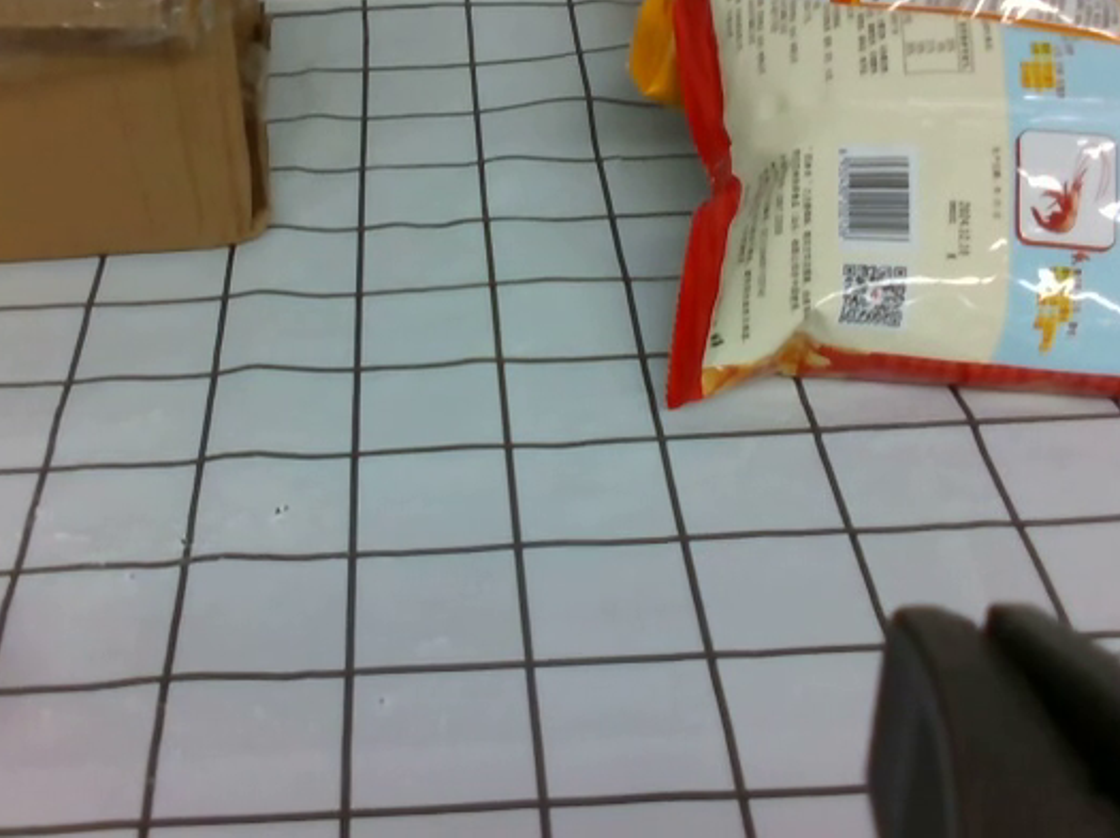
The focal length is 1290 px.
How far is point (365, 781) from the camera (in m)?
0.331
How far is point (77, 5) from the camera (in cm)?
39.7
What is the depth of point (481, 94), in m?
0.565
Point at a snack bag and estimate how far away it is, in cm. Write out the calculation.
Location: (920, 214)
Opposite edges: (906, 13), (906, 378)
Size in pixels = 378 - 13 = 365 px
Real size ≈ 11.9 cm
Distance from the camera = focal length · real size / size in pixels = 1290 · 11.9 / 365 = 42.1 cm
